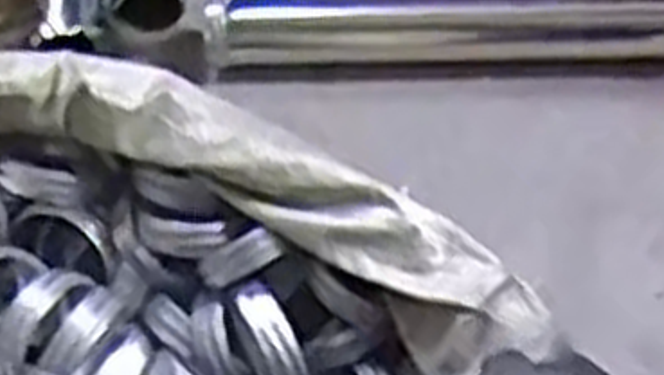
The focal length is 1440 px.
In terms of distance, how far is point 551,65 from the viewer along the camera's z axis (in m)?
1.059

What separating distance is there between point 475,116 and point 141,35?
0.258m

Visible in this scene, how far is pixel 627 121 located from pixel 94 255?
19.58 inches

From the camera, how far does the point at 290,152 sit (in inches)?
24.92

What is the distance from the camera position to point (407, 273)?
0.619 m

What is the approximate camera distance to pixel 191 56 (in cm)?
108.8

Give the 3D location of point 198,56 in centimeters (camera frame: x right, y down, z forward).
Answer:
(-9.9, -9.7, 108.6)

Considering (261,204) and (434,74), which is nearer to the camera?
(261,204)

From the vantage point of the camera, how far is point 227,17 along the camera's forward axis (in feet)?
3.516

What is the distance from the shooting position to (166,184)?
2.162ft

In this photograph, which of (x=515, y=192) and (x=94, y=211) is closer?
(x=94, y=211)

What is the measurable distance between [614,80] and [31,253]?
0.523m

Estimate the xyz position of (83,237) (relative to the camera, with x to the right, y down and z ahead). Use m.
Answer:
(-0.114, 0.023, 0.677)

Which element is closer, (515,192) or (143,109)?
(143,109)

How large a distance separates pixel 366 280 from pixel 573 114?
0.462 metres

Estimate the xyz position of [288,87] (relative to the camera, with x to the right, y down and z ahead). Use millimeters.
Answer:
(-32, -74, 1076)

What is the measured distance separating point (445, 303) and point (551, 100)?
18.06 inches

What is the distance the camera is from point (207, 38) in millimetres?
1080

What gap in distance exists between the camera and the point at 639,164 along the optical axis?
1034 millimetres

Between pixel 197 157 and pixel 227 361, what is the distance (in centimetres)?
9.4

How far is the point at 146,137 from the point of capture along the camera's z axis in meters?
0.638
